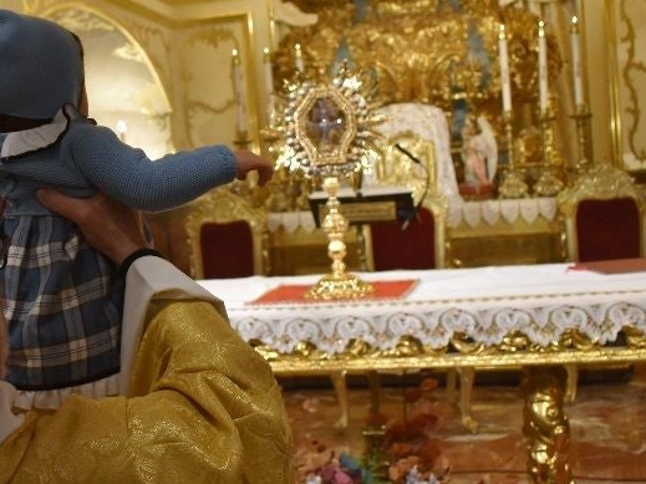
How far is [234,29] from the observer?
1126 centimetres

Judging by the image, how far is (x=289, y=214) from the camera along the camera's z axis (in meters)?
7.69

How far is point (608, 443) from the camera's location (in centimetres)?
540

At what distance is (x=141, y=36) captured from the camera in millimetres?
10219

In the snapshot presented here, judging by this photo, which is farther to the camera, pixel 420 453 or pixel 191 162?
pixel 420 453

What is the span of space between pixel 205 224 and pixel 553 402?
146 inches

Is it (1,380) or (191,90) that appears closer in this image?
(1,380)

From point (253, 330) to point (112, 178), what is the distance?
219 cm

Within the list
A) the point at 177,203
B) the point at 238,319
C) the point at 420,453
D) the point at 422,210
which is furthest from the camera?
the point at 422,210

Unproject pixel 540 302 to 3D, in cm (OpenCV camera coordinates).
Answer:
(68, 19, 364)

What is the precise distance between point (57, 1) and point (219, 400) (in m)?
6.88

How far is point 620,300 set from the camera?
3586 millimetres

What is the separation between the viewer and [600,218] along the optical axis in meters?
6.59

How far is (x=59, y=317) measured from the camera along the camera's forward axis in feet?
5.43

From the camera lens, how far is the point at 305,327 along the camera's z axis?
12.3 ft

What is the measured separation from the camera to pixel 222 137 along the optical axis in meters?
11.4

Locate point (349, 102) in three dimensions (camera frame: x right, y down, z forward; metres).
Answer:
(0.09, -0.51, 4.02)

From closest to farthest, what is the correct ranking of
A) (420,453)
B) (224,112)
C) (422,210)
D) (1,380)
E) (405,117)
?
(1,380)
(420,453)
(422,210)
(405,117)
(224,112)

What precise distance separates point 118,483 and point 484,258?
6601mm

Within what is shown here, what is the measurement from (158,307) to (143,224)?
1.32 feet

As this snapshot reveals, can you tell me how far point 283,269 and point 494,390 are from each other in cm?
167

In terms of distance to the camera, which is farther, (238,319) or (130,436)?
(238,319)

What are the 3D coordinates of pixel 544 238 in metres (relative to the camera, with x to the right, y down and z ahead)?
(1.45, -0.03, 7.63)
